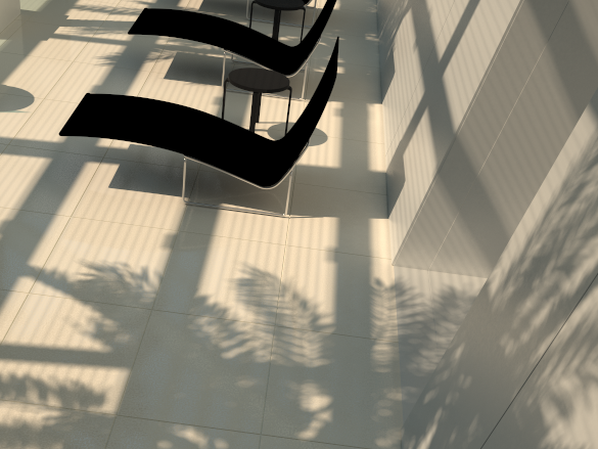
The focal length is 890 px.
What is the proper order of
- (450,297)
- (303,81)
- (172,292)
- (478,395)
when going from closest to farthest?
(478,395) < (172,292) < (450,297) < (303,81)

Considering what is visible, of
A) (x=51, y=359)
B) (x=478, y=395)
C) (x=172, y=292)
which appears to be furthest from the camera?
(x=172, y=292)

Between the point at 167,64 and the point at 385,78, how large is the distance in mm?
2350

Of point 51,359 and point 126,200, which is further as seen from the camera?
point 126,200

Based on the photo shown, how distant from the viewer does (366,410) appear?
521 centimetres

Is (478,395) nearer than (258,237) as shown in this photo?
Yes

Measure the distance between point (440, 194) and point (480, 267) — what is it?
0.67m

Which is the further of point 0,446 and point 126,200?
point 126,200

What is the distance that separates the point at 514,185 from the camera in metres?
6.53

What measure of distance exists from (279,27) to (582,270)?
29.0 ft

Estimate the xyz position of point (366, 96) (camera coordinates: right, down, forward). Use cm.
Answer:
(70, -129, 1009)

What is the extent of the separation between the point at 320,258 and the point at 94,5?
636cm

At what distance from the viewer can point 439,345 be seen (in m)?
5.95

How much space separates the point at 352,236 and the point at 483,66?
5.22 ft

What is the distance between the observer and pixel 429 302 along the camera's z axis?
6.43 m

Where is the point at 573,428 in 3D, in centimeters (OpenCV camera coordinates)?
(98, 71, 312)

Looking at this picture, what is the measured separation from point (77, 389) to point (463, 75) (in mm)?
3554

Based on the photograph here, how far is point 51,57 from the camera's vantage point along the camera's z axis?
32.7 feet

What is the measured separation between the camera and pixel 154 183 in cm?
759

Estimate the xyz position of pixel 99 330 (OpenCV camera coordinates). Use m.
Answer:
(-1.26, 0.65, 5.60)

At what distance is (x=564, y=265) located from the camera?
3.77 metres

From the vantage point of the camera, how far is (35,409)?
4.83 metres

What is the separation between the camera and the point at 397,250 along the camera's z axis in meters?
6.83
